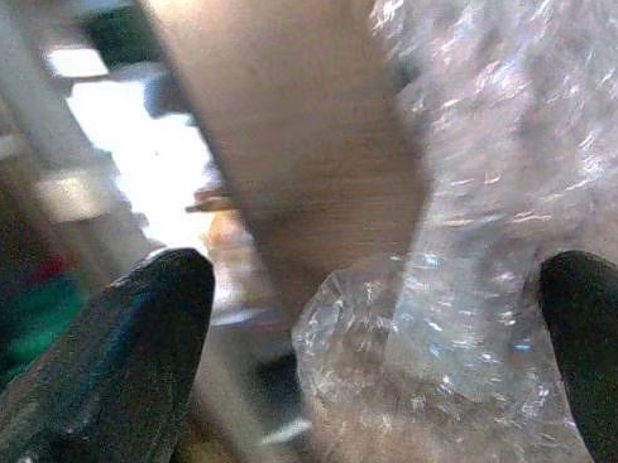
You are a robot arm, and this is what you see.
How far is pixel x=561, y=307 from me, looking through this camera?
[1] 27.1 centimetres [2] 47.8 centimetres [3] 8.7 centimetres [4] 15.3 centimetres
3
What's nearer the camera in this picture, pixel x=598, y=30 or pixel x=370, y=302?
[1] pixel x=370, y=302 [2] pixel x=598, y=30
2
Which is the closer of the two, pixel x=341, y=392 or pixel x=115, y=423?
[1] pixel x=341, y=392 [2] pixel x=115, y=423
2
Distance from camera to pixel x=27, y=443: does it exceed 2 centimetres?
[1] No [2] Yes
2
